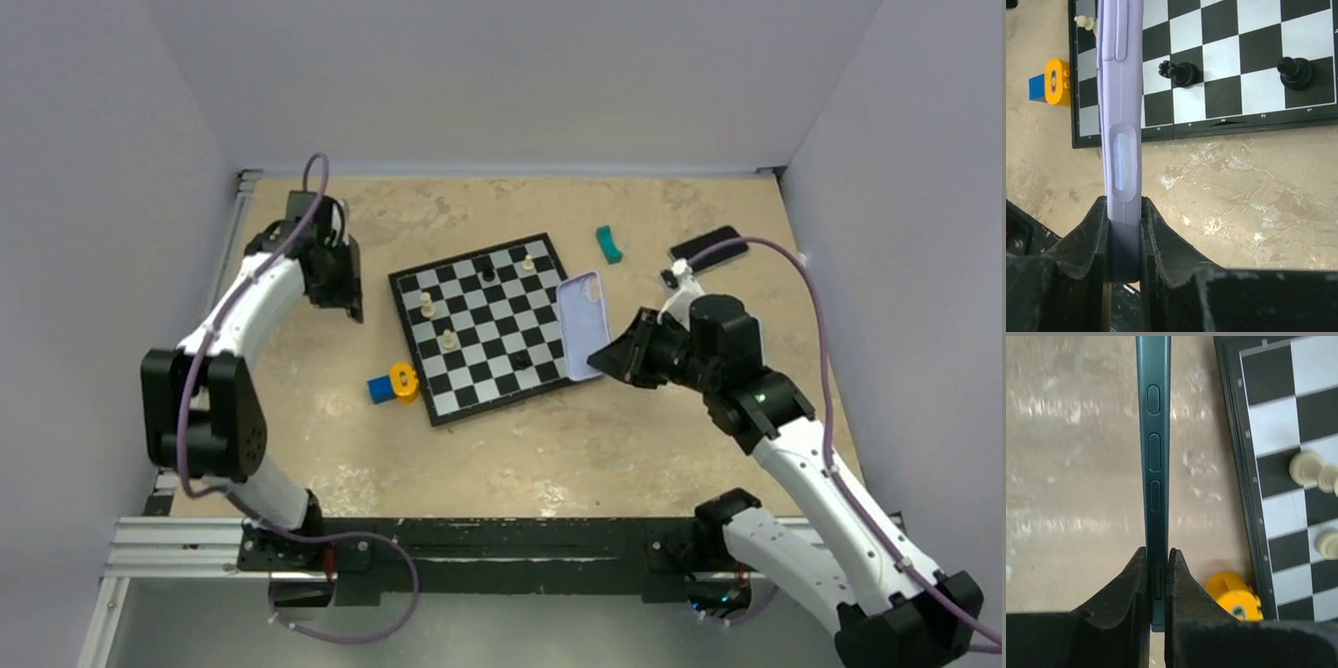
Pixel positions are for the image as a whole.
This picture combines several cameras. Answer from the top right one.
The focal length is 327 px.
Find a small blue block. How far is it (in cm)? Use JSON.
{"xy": [1037, 88], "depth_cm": 46.7}
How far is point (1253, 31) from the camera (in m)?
0.28
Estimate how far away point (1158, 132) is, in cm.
34.4
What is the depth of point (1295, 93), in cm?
25.7
